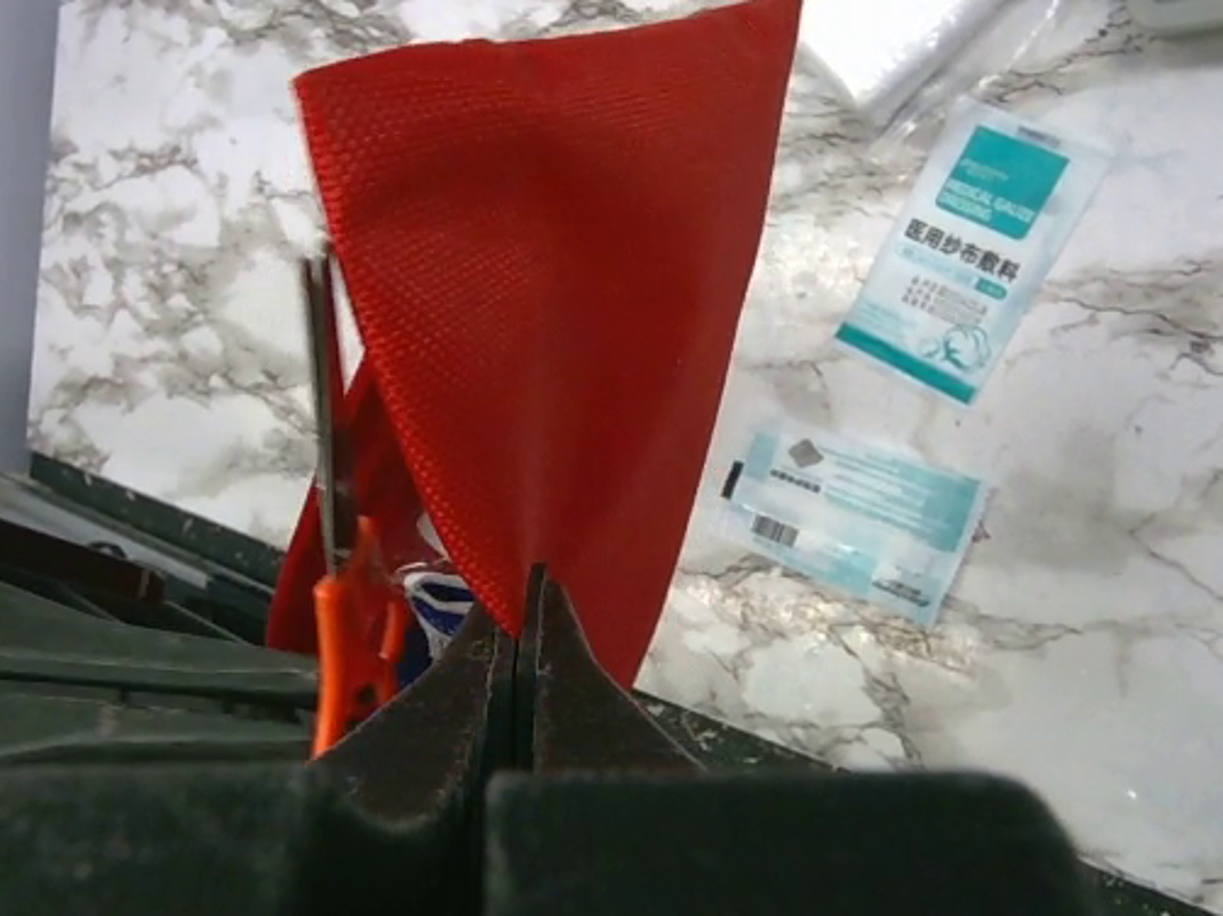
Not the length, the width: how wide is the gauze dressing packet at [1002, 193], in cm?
5.6 centimeters
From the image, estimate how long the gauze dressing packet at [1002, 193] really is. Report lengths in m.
0.098 meters
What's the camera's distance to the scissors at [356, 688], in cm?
14.2 centimeters
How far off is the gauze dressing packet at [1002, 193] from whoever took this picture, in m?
0.347 meters
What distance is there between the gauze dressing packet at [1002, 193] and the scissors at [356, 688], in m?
0.311 meters
